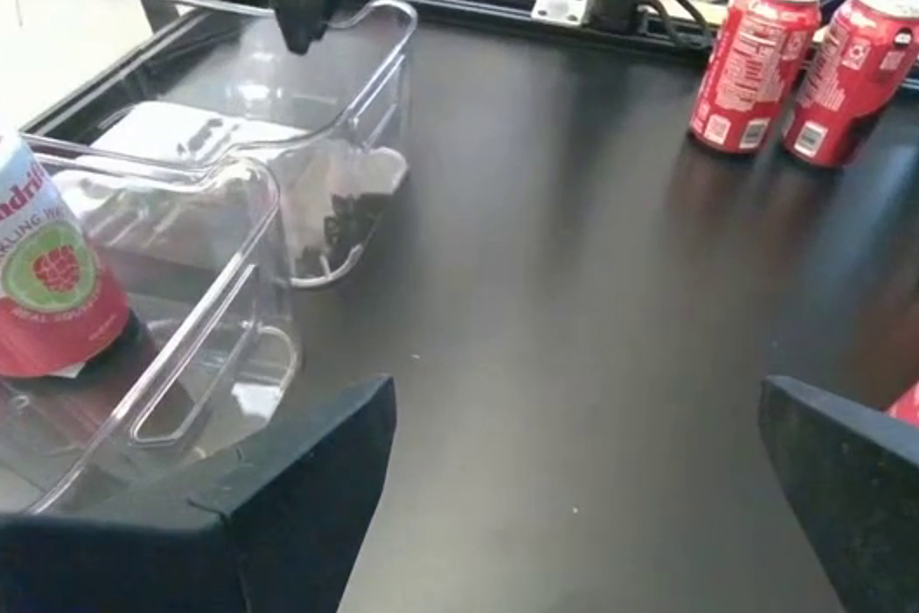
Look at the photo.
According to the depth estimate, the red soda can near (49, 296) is 0.245 m from the camera.
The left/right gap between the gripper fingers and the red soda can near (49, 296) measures 0.224 m left.
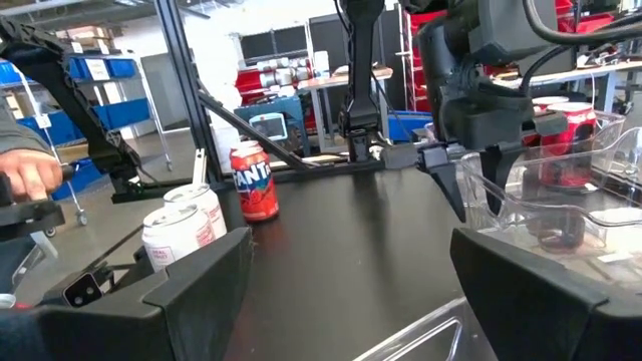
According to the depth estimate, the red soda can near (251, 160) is 0.536 m from the camera.
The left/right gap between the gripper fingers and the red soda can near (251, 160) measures 0.130 m left.
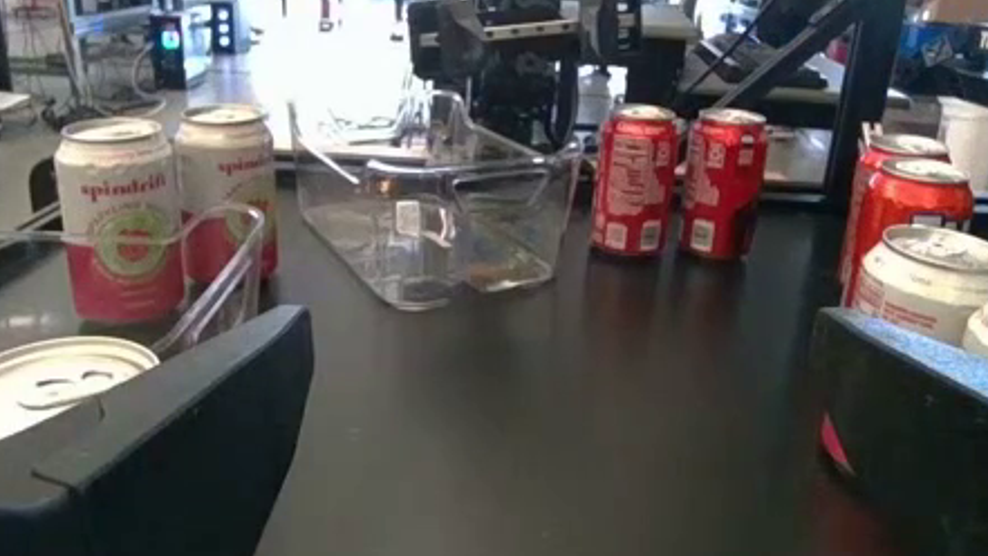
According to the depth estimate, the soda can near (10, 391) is 0.192 m from the camera.
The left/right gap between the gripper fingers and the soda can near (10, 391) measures 0.145 m left.
